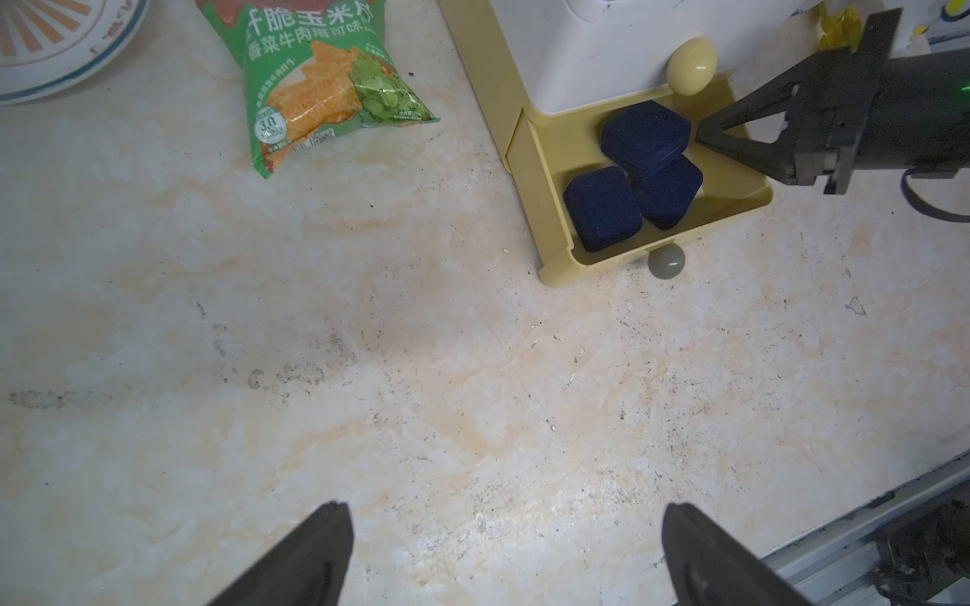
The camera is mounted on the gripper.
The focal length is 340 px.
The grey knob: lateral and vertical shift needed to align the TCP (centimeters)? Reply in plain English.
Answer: Relative to where the gripper currently aims, the grey knob lies 13.6 cm right and 0.6 cm up.
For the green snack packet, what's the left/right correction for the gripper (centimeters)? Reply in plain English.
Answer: Centering the tool tip on the green snack packet calls for a sideways translation of 10.9 cm left.
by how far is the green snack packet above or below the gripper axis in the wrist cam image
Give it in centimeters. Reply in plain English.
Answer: The up/down move of the end effector in its own frame that lines it up with the green snack packet is 11.6 cm up.
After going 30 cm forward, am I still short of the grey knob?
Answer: no
